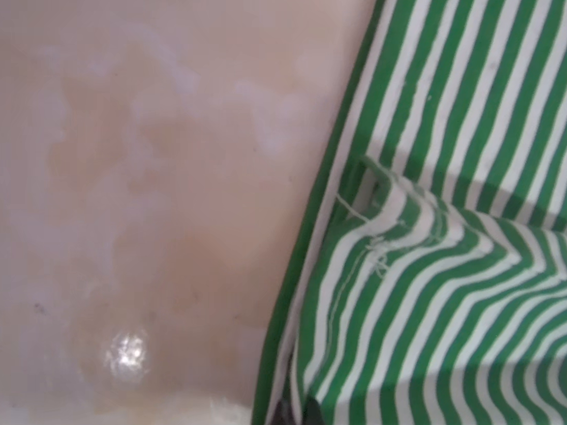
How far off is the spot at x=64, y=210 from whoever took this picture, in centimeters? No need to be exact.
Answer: Approximately 9 cm.
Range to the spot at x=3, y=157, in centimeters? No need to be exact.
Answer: Approximately 9 cm.
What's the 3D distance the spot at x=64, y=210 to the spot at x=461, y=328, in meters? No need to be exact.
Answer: Approximately 0.12 m.
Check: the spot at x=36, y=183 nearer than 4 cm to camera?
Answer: No.
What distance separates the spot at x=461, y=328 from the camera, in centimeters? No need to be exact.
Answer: Approximately 10 cm.
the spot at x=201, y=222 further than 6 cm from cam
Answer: Yes.
